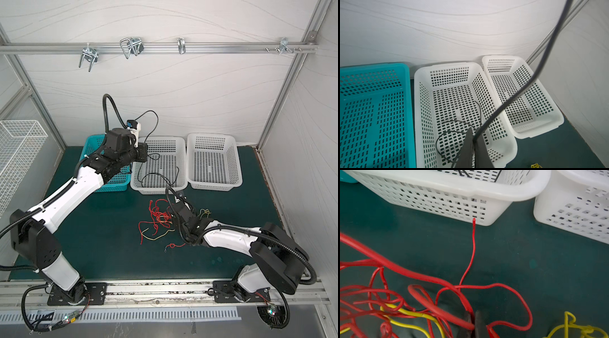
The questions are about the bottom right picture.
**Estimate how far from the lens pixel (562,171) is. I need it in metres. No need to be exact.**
~0.10 m

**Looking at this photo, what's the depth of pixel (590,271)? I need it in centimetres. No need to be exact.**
~18 cm

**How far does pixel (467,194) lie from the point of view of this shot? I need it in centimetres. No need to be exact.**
~10 cm

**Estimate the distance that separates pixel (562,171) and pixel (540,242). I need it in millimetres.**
~115 mm

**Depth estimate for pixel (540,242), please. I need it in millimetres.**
~198 mm

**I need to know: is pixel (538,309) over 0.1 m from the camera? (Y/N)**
Y

